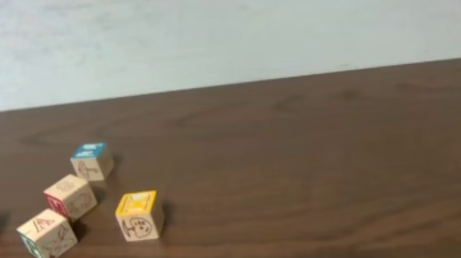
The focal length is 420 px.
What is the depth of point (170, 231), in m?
0.362
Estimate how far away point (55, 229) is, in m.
0.339
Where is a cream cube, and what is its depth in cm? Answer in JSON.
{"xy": [68, 196], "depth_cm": 37.2}
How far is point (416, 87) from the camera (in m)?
0.537
